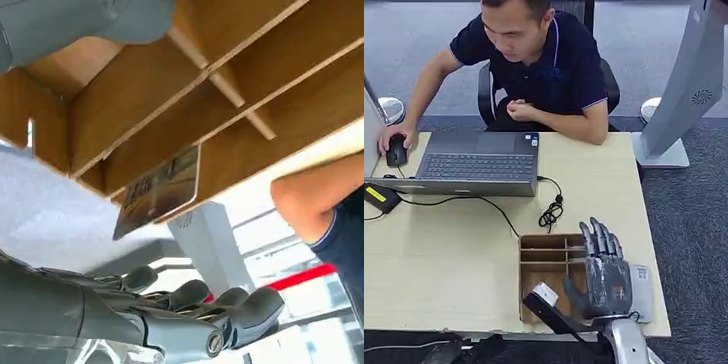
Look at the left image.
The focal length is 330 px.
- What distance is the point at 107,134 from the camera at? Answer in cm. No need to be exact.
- 18 cm
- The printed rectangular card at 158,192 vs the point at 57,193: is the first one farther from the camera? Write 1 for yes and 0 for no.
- 0
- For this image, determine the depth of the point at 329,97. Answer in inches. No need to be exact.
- 6 in
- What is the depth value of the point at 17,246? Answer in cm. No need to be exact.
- 246 cm
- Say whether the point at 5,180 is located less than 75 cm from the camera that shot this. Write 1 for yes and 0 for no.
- 0
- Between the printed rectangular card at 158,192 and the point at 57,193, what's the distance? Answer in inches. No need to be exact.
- 77 in
